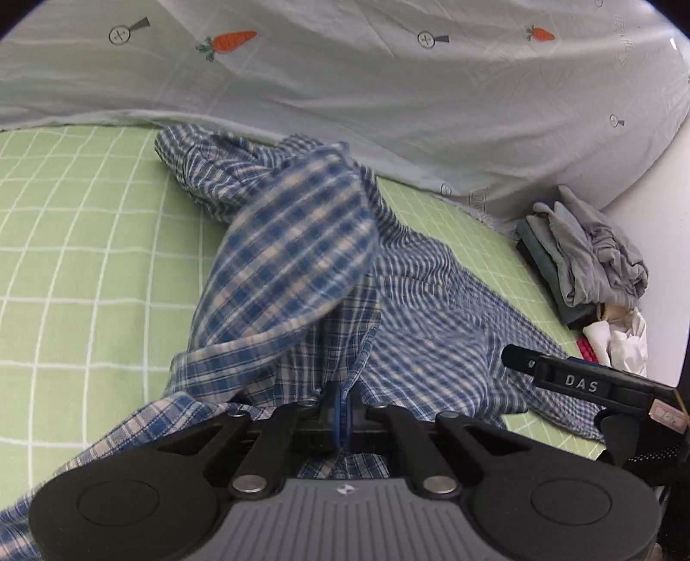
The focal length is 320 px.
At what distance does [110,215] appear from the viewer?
19.6 cm

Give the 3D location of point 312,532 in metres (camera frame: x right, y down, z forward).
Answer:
(-0.006, 0.039, 0.047)

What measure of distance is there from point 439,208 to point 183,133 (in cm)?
38.7

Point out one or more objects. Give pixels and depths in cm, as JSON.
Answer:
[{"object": "green grid mat", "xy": [86, 242], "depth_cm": 17.3}]

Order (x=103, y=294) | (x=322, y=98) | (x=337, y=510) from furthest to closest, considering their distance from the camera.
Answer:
(x=322, y=98) → (x=103, y=294) → (x=337, y=510)

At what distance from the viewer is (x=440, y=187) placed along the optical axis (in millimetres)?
517

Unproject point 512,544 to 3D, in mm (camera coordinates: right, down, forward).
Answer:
(29, 39, 39)

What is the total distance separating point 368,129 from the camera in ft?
1.396

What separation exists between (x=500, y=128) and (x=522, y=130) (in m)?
0.048

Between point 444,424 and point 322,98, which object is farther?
point 322,98

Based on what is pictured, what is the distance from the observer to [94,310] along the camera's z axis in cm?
15.3

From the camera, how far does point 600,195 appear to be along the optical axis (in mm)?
551

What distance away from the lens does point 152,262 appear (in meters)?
0.193

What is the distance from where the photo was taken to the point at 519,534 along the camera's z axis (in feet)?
0.133

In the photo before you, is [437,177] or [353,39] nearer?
[353,39]

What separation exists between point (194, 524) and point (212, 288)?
11.1 cm

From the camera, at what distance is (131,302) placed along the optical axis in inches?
6.69

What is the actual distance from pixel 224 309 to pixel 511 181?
613mm
